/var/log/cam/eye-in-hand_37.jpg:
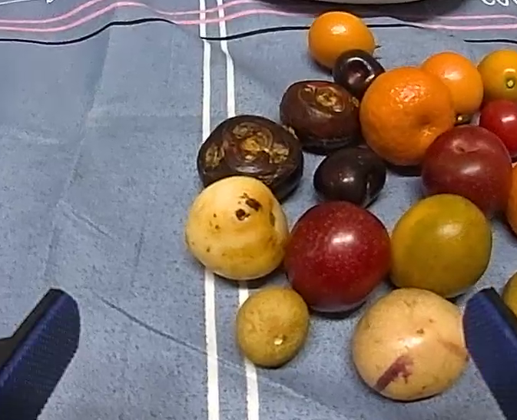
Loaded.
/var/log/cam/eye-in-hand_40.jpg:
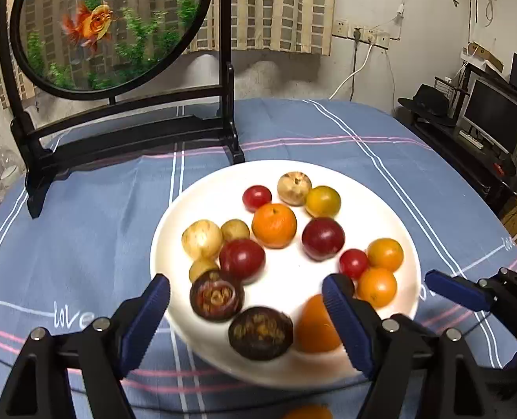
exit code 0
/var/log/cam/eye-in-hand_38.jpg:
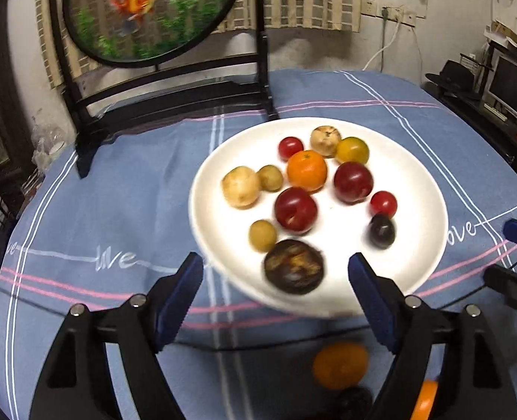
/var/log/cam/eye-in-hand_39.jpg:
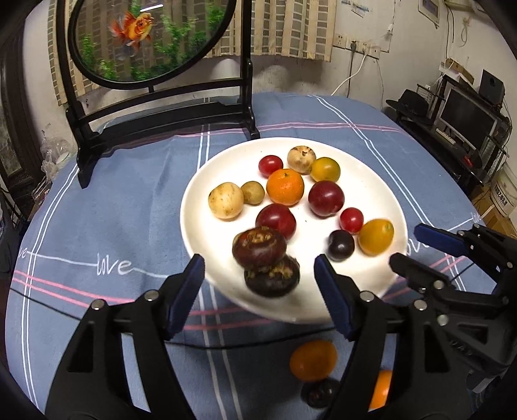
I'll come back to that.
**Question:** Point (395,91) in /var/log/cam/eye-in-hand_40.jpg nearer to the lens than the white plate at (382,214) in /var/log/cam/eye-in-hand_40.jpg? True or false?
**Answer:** false

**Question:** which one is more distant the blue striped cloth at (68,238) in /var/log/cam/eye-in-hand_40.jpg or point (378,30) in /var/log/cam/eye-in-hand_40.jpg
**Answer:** point (378,30) in /var/log/cam/eye-in-hand_40.jpg

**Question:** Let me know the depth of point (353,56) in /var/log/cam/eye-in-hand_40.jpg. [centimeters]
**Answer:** 88.8 centimetres

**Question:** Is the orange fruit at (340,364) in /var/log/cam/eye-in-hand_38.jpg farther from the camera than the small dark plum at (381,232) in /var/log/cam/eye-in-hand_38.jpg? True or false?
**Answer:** false

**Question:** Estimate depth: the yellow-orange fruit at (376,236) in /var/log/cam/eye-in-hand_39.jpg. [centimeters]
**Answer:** 16.4 centimetres

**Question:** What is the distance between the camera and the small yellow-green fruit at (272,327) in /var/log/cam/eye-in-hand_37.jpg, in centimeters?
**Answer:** 15.2 centimetres

